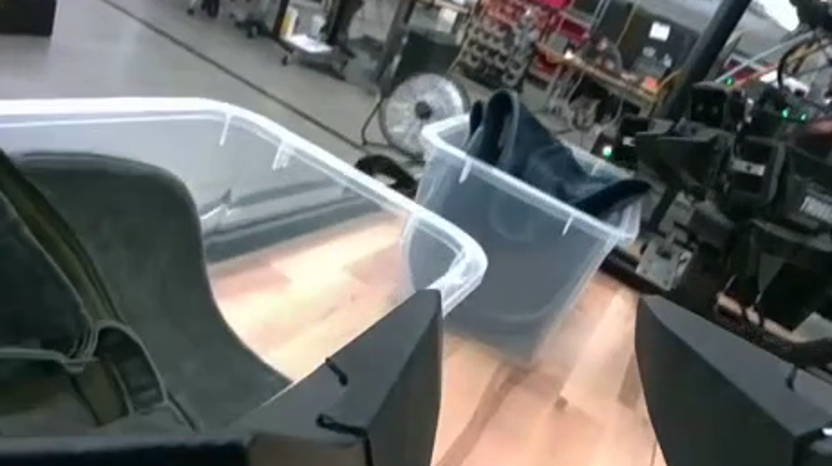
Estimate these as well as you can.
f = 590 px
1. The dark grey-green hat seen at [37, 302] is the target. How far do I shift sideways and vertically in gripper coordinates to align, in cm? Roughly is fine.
It's 20 cm left and 6 cm down in the gripper's frame.
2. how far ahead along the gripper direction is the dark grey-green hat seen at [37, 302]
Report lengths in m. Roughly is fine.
About 0.12 m.
